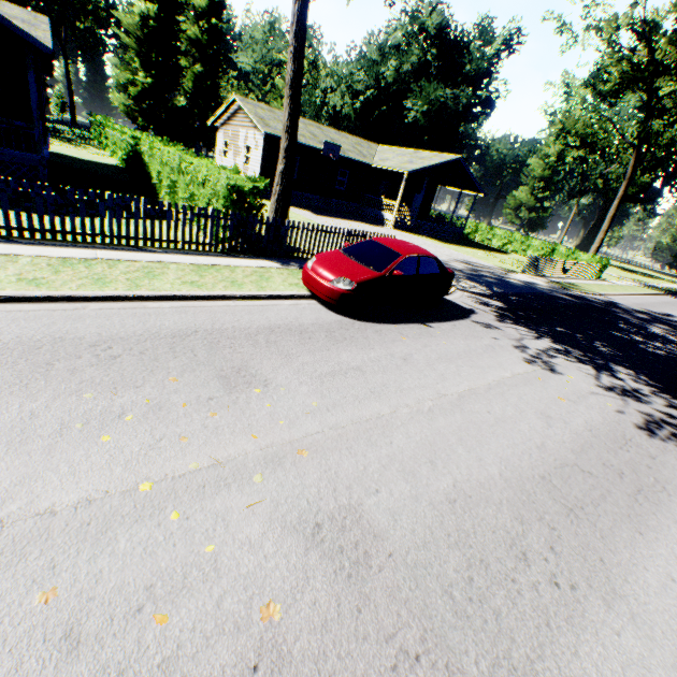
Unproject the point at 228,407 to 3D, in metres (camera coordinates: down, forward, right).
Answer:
(0.89, 4.39, -1.41)

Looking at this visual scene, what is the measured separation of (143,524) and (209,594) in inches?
32.4

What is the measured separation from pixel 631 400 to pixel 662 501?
3.72 m

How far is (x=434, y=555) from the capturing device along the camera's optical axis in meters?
3.24

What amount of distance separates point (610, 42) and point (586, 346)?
109 feet

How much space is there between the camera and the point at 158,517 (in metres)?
2.94

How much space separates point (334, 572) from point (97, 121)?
2022 inches

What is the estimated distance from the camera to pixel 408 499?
3.76m

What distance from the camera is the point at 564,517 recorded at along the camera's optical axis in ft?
13.3

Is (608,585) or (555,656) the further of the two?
(608,585)

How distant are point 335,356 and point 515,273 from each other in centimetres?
2009

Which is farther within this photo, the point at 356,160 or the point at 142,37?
the point at 142,37

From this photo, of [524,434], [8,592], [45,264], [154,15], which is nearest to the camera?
[8,592]

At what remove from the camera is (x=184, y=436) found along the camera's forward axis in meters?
3.80

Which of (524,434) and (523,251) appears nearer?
(524,434)

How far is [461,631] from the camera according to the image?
2710 millimetres

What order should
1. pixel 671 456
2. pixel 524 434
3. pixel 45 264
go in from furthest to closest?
pixel 45 264
pixel 671 456
pixel 524 434

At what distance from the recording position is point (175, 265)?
8.39 meters

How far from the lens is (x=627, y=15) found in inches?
932

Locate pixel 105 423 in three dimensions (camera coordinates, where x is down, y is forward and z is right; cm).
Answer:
(93, 371, -252)

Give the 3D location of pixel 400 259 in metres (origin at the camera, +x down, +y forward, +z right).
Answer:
(-2.02, 8.84, 1.58)

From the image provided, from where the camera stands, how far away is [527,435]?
214 inches

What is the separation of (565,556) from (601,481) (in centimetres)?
184
